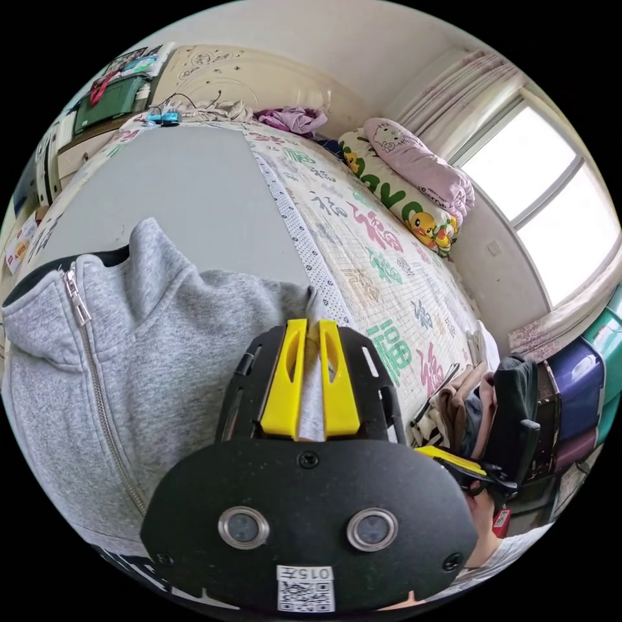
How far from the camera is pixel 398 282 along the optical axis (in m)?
0.429

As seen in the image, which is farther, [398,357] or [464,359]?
[464,359]

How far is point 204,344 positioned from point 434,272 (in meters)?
0.874

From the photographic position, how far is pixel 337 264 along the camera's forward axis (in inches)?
13.13

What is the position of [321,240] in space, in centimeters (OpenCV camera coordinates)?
(1.3, -15.2, 34.5)

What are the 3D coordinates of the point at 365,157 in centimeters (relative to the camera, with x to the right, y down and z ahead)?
(31.5, -100.3, 85.9)

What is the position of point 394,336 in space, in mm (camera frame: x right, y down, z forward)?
(151, 38, 323)

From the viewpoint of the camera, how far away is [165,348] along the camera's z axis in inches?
4.83

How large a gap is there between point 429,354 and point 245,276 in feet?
1.339

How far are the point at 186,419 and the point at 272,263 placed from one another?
216mm

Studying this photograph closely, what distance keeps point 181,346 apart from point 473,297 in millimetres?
1652

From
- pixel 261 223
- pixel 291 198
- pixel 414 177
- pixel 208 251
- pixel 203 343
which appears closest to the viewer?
pixel 203 343

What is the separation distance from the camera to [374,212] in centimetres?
65.3

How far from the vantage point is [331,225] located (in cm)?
39.6

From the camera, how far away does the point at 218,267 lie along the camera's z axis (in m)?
0.201

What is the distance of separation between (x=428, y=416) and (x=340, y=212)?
0.536m

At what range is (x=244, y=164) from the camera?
36.8cm

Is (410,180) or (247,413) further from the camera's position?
(410,180)

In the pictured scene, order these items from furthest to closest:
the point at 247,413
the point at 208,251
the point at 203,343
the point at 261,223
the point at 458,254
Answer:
the point at 458,254 → the point at 261,223 → the point at 208,251 → the point at 203,343 → the point at 247,413

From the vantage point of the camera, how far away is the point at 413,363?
0.320m

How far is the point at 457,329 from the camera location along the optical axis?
1.821 ft

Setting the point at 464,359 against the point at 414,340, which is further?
the point at 464,359

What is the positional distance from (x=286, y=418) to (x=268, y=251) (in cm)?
24.3
